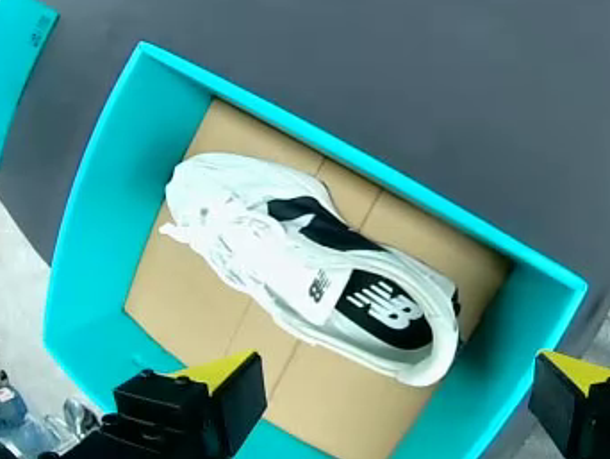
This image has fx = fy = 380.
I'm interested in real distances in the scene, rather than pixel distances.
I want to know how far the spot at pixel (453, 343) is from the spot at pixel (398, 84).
Roughly 9.8 in

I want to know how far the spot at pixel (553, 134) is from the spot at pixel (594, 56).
Roughly 4.5 in

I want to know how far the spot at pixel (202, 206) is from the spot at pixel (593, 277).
Roughly 15.1 in

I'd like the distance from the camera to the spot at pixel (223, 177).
Roughly 12.7 in

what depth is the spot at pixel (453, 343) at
Roughly 9.1 in

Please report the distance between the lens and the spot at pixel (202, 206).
Roughly 12.4 in

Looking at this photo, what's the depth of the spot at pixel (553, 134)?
Roughly 12.0 in

